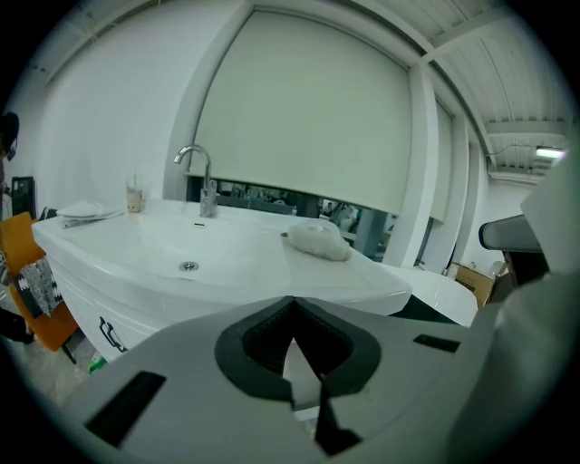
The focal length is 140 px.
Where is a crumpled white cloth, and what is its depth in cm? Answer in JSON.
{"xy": [317, 240], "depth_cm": 34.2}
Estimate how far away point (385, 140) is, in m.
0.783
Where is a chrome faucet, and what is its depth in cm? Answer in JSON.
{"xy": [208, 200], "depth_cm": 45.5}
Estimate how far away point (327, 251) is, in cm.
32.9
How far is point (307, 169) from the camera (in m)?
0.759
